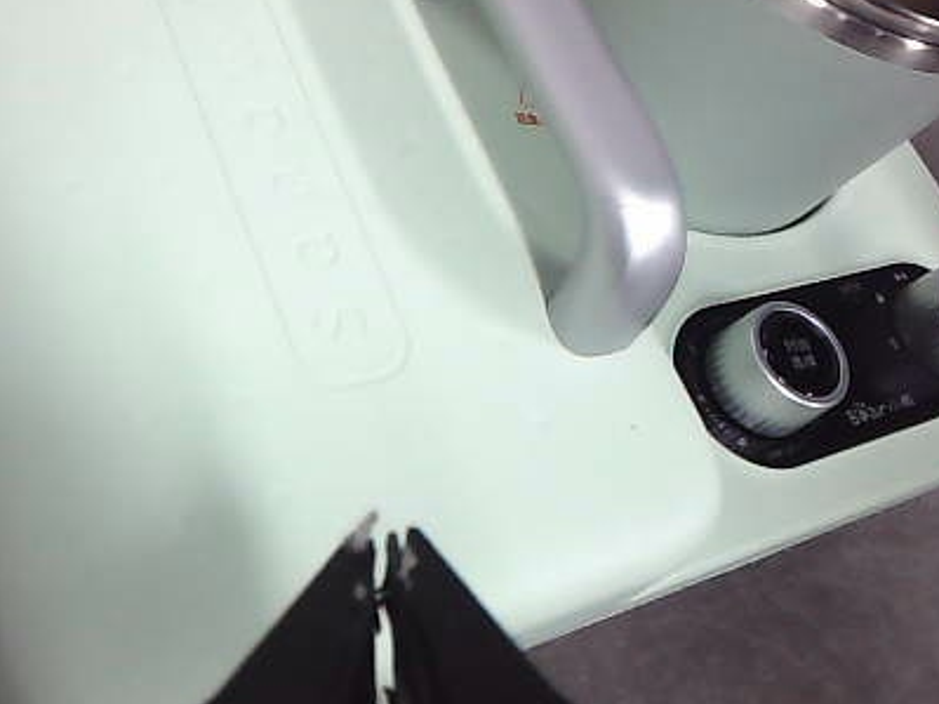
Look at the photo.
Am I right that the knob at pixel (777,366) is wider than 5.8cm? No
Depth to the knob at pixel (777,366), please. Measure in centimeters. ~28.8cm
